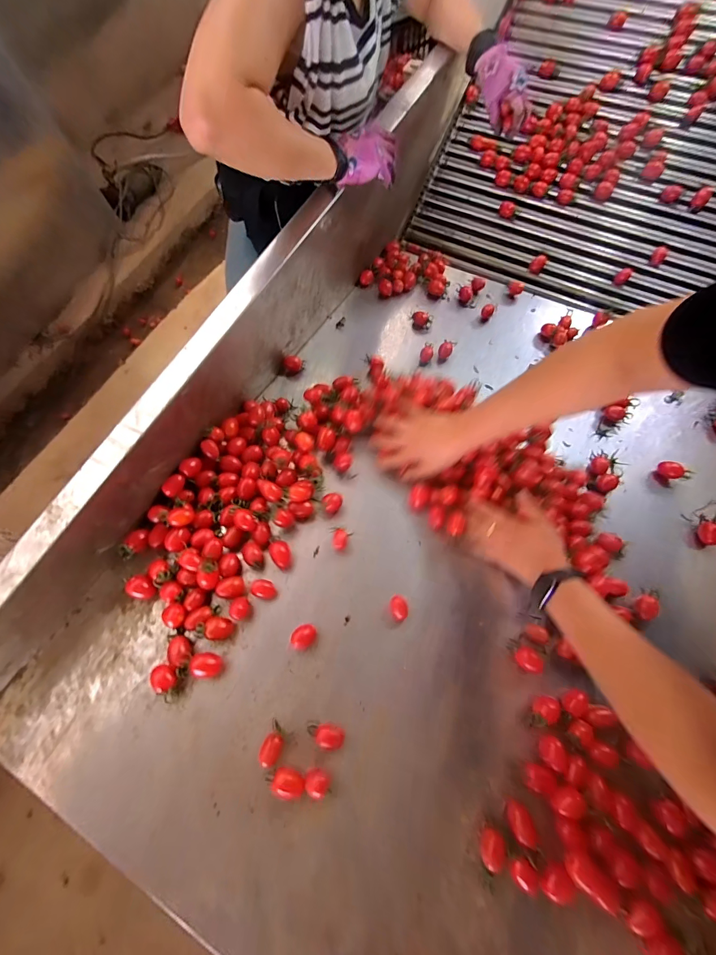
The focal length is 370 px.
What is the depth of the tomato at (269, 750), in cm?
42.6
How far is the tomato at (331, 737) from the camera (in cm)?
43.2
